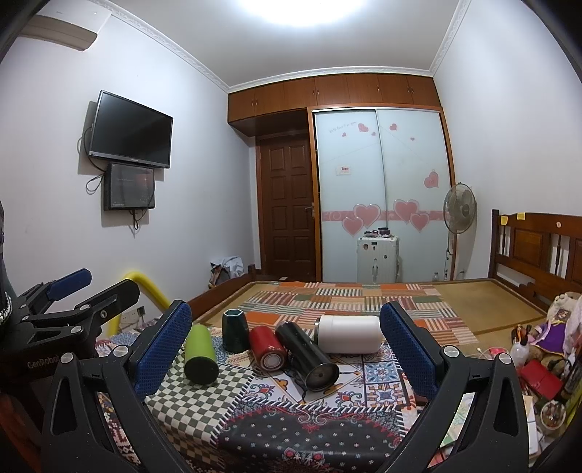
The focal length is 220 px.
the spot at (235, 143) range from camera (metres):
2.69
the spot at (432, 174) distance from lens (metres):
1.89
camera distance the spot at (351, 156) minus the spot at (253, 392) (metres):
1.83
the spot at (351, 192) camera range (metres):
2.20
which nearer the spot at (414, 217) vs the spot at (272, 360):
spot at (272, 360)
